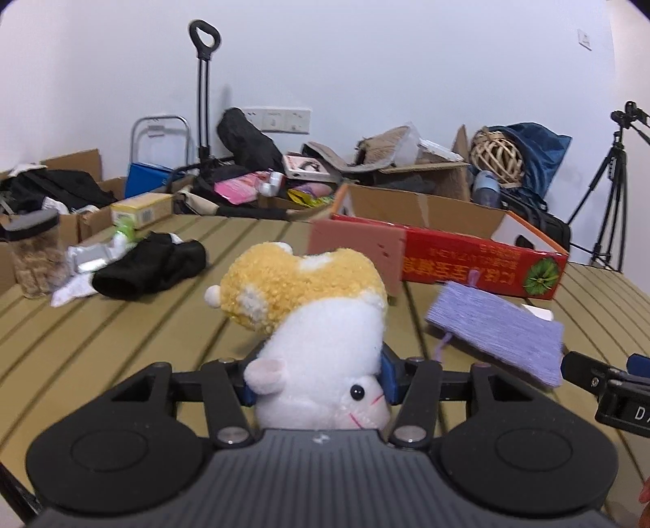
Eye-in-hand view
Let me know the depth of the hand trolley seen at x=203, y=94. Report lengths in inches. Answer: 30.8 in
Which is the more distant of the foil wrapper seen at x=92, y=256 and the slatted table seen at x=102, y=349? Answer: the foil wrapper
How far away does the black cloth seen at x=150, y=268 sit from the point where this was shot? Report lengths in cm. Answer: 28.4 cm
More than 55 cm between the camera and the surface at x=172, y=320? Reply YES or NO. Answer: NO
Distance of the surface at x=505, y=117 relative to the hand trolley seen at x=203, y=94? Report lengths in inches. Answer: 42.4 in
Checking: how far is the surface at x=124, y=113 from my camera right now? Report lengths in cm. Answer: 98.3 cm
